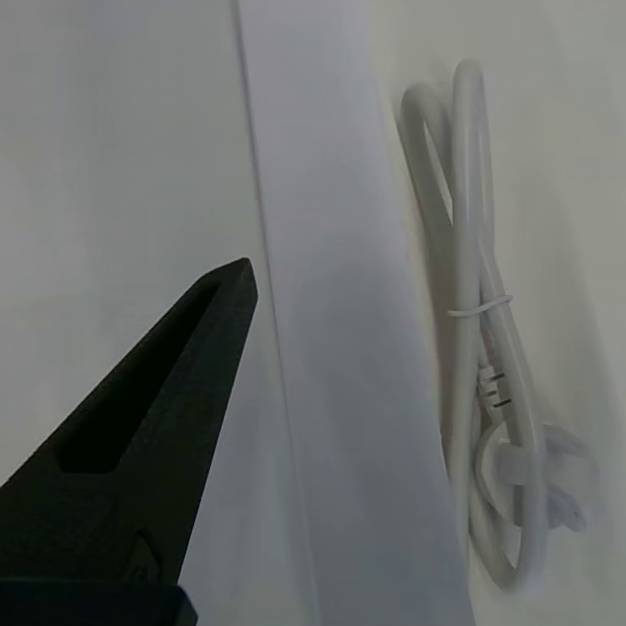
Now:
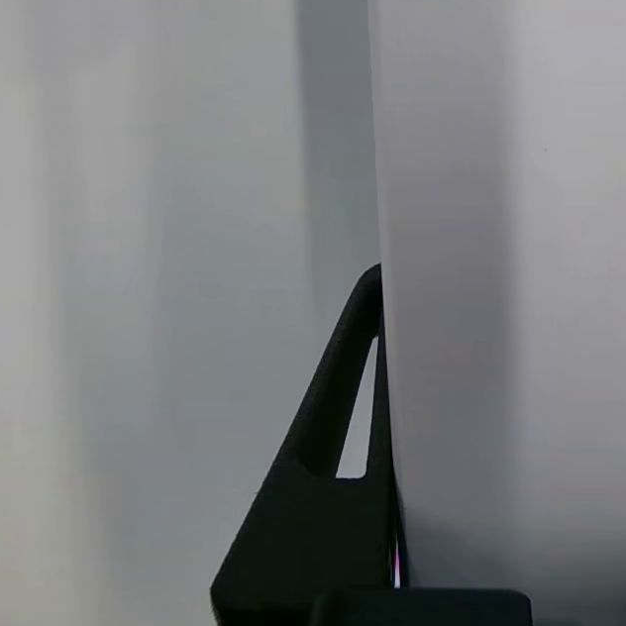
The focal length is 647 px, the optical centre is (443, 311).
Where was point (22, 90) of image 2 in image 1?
[47, 379]
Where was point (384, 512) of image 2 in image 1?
on the gripper
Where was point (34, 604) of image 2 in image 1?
out of view
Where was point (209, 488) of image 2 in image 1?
out of view
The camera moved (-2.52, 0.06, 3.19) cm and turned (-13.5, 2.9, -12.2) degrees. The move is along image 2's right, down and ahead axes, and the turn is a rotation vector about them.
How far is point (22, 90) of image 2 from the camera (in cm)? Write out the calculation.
In image 1: (47, 379)
Lens distortion: small
Without the rotation = (47, 379) rotated by (13.5, -2.9, 12.2) degrees = (3, 133)
Shift in y = 133 − 90 = 43 px
Pixels from centre = 133 − 311 = -178 px
Depth = (focal length × move down − pixels from centre × move ahead) ÷ shift = (647 × 0.06 − (-178) × 3.19) ÷ 43 = (38.82 − (-567.82)) ÷ 43 = 606.64 ÷ 43 = 14.1 cm
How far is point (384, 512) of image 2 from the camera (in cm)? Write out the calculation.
In image 1: it moves with the camera, so can't triangulate
Depth ≈ 8.1 cm
